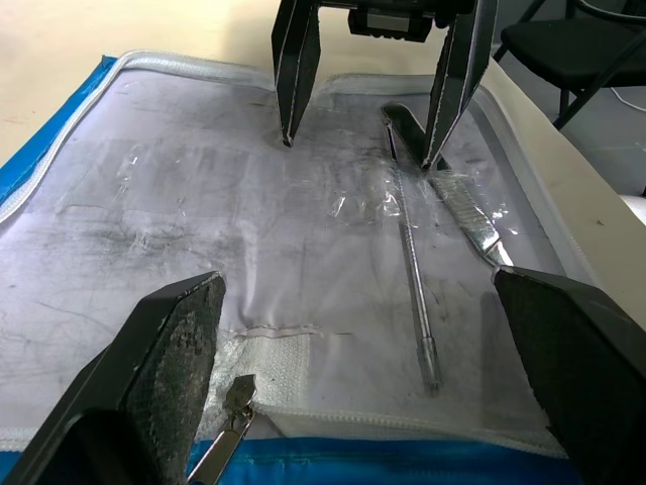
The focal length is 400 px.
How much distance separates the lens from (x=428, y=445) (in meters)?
0.081

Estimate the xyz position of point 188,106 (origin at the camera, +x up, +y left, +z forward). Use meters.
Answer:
(0.058, 0.058, 0.171)

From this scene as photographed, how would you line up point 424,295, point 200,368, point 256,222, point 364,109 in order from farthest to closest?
point 364,109 → point 256,222 → point 424,295 → point 200,368

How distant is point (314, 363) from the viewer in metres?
0.096

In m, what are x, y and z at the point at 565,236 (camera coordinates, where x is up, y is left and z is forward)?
(0.002, -0.073, 0.120)

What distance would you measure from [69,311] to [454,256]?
0.106m

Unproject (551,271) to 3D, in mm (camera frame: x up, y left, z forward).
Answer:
(-8, -65, 113)

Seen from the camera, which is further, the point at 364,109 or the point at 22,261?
the point at 364,109

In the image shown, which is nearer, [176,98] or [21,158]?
[21,158]

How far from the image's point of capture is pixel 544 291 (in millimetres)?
77

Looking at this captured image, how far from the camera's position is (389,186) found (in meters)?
0.137

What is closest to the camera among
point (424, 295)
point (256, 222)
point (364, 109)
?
point (424, 295)

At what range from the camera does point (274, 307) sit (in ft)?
0.349

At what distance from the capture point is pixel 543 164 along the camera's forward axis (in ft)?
0.492

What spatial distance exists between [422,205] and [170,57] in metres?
0.144

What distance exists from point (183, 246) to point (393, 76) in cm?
12.9

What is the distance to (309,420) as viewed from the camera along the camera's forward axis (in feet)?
0.285

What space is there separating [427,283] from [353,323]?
24mm

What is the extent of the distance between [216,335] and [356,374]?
35 millimetres

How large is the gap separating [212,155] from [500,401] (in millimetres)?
122

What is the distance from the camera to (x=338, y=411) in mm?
88

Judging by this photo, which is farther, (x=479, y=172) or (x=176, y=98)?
(x=176, y=98)

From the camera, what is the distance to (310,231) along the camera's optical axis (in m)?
0.124
